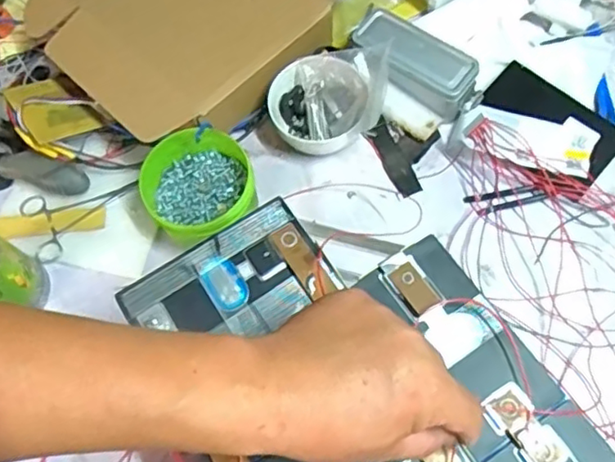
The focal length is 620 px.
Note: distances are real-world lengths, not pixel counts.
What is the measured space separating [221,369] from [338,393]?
0.203 ft

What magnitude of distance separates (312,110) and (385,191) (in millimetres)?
127

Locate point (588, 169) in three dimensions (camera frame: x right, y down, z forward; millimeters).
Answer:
(309, -67, 683)

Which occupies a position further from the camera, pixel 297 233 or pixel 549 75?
pixel 549 75

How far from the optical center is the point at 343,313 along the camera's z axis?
0.349 m

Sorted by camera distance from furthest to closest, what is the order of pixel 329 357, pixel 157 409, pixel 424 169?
1. pixel 424 169
2. pixel 329 357
3. pixel 157 409

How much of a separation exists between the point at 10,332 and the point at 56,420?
48 mm

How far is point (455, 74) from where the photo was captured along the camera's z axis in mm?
693

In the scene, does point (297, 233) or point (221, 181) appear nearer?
point (297, 233)

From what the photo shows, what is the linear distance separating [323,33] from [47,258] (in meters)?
0.418

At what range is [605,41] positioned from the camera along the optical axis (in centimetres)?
75.1

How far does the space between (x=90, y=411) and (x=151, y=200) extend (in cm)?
42.2

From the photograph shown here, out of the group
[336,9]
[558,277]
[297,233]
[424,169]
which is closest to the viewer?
[297,233]

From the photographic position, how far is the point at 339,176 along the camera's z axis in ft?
2.388

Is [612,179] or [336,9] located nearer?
[612,179]

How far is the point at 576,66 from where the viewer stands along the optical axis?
2.444 ft

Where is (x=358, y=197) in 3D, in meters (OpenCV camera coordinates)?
(0.059, -0.039, 0.713)

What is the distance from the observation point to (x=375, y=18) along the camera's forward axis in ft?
2.393

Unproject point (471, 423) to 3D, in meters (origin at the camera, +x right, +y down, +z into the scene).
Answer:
(0.091, 0.107, 0.346)

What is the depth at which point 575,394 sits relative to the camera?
1.996 ft

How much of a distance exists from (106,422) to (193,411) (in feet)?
0.135

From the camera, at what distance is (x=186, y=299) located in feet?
1.524

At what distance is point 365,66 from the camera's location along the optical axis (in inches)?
27.49
